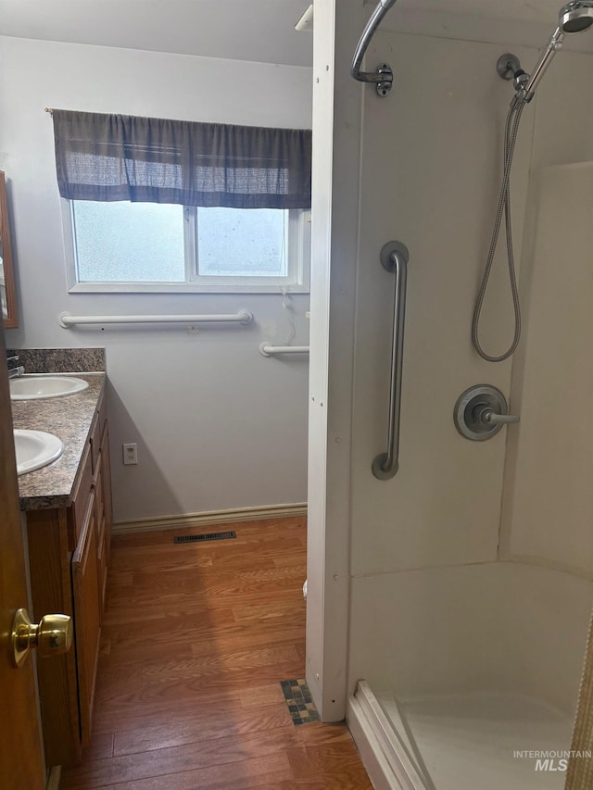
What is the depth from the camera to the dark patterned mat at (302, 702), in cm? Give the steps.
Opposite edges: (291, 679), (307, 724)
Physical size across the view ≈ 15.1 cm
Size in pixels = √((307 − 291)² + (724 − 679)²) = 48 px
Focal length ≈ 550 px
Distance from the camera = focal length × physical size ÷ size in pixels = 550 × 15.1 ÷ 48 = 173.0 cm
